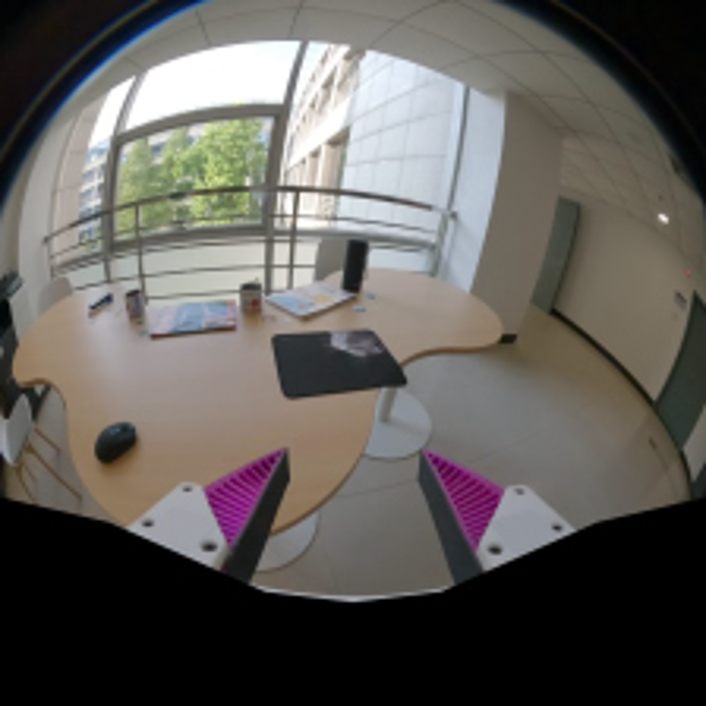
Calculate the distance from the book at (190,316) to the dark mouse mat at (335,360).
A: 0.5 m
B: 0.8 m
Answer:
A
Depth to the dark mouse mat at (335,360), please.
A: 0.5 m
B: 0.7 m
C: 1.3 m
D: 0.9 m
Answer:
B
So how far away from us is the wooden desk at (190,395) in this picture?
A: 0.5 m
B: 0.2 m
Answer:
A
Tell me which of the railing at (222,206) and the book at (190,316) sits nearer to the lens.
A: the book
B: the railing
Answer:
A
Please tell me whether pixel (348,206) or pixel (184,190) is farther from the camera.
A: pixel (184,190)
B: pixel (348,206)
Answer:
B
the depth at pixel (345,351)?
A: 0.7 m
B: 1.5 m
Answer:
A
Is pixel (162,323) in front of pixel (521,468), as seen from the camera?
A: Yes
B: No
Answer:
A
